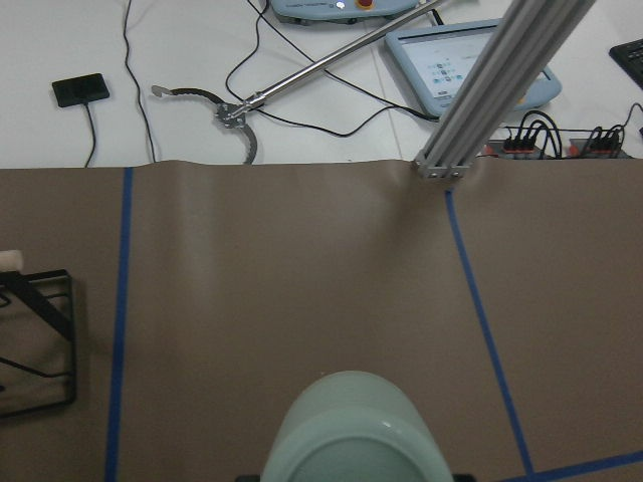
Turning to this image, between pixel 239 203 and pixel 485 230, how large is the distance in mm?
307

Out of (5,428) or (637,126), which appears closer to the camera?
(5,428)

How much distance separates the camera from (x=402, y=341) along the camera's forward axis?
504mm

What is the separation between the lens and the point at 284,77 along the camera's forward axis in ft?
2.509

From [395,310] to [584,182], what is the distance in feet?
1.150

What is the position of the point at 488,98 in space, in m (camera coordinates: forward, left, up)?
(0.490, -0.176, 0.152)

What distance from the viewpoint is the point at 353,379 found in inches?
6.77

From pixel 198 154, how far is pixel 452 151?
13.01 inches

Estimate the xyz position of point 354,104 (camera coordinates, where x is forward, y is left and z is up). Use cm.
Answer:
(74.6, -5.2, 22.1)

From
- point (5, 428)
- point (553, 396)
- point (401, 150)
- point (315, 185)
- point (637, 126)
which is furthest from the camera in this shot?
point (637, 126)

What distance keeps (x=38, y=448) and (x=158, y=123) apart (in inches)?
17.18

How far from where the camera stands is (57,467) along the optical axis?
0.407m

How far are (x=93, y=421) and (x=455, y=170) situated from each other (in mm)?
485

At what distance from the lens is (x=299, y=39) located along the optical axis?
81.6cm

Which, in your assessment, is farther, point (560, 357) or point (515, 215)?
point (515, 215)

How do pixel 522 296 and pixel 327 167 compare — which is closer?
pixel 522 296

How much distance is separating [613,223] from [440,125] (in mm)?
282

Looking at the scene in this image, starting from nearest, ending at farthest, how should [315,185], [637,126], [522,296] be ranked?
[522,296] → [315,185] → [637,126]

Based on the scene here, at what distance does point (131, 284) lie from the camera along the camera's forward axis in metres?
0.494

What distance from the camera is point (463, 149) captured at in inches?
21.82

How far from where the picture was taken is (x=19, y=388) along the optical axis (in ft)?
1.429

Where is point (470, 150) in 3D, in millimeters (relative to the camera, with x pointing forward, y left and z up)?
(557, -178, 111)

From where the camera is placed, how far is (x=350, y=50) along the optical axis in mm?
791
